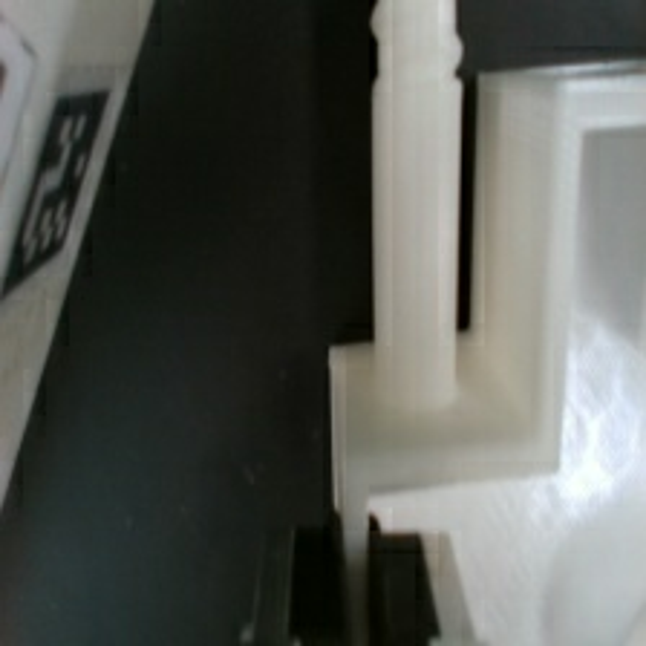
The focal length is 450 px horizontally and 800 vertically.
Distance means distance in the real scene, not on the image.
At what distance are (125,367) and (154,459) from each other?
0.51 inches

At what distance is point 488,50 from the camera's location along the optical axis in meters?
0.089

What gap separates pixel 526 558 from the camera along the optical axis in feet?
0.300

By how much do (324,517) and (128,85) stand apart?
0.211 feet

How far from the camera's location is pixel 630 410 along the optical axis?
0.089 m

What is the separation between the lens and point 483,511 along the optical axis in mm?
89

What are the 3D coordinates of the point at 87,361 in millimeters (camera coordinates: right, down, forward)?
(-49, 5, 94)

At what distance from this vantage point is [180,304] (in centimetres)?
9.3

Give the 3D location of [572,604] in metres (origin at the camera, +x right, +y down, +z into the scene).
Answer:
(0.050, 0.033, 0.094)

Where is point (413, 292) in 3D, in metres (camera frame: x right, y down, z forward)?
(0.013, -0.002, 0.070)

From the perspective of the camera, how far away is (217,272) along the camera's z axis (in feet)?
0.304

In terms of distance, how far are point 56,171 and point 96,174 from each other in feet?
0.058

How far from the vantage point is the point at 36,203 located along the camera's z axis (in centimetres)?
6.6

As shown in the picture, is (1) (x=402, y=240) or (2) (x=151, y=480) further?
(2) (x=151, y=480)

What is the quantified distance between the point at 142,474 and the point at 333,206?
2.06 inches

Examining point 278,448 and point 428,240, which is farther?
point 278,448

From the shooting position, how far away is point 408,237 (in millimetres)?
69

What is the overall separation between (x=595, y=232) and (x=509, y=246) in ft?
0.058

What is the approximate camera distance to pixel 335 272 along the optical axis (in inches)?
3.71

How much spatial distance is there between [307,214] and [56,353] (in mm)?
54
